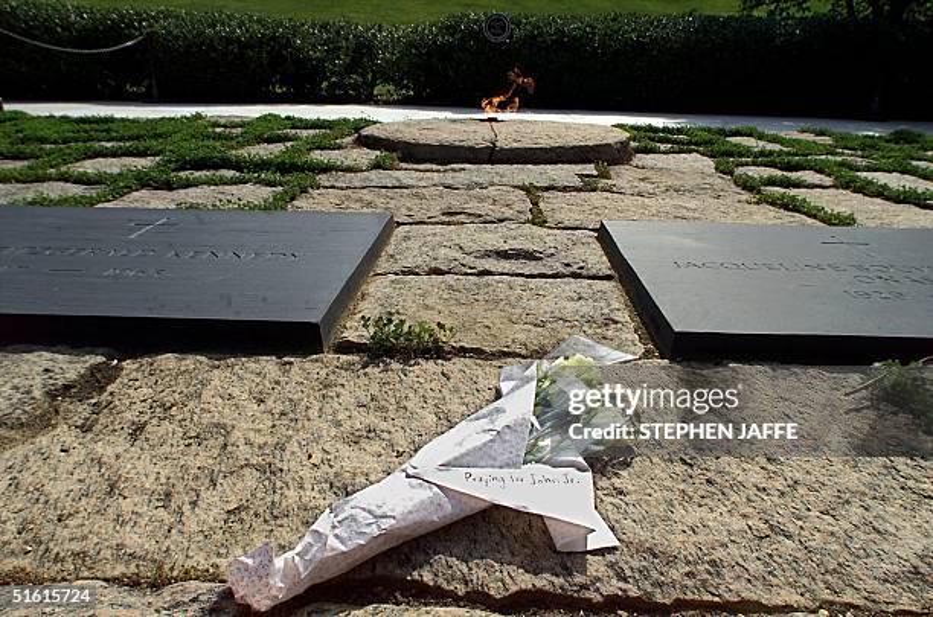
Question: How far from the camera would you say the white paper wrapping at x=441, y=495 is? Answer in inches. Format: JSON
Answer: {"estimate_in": 36.0}

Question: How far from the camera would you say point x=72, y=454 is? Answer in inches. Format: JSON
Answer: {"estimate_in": 39.9}

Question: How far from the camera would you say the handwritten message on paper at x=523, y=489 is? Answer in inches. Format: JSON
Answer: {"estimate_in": 36.6}

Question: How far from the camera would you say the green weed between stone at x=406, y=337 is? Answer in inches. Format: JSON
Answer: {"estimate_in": 49.8}

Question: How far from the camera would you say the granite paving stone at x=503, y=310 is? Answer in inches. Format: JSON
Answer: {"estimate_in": 55.5}

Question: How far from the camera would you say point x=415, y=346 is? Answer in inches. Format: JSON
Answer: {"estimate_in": 49.6}

